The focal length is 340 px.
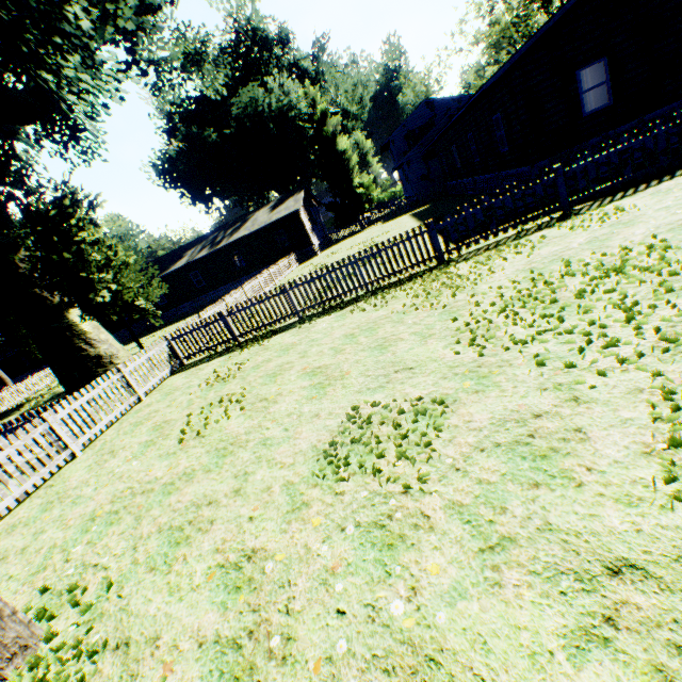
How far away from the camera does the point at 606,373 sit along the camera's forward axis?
352 cm

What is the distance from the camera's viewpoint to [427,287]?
8.64m

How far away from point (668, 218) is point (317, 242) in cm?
2976

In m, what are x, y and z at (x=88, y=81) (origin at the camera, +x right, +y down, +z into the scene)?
(-8.83, -9.09, 11.95)

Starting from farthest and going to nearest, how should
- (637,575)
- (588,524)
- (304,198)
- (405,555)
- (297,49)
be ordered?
1. (297,49)
2. (304,198)
3. (405,555)
4. (588,524)
5. (637,575)

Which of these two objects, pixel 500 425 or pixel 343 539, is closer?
pixel 343 539

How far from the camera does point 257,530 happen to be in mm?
3611

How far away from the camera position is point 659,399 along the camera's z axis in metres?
2.99

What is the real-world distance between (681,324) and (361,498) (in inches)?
154

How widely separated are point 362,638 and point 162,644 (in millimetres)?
1845

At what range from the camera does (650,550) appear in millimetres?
2074

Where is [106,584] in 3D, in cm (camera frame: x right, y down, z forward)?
(-265, 274, 384)

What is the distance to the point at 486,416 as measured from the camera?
370cm

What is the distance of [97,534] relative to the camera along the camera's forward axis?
191 inches

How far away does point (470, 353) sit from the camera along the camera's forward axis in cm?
500

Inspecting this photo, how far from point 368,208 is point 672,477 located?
39.2 m

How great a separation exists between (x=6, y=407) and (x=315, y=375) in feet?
103

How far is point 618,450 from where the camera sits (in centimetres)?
273

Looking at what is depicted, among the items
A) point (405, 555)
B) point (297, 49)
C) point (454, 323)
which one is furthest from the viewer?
point (297, 49)

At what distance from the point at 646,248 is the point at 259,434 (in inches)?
275

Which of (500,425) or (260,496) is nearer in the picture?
(500,425)

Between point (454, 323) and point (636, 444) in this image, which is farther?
point (454, 323)

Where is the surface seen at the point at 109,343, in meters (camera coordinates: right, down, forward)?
(-11.24, 0.13, 16.53)
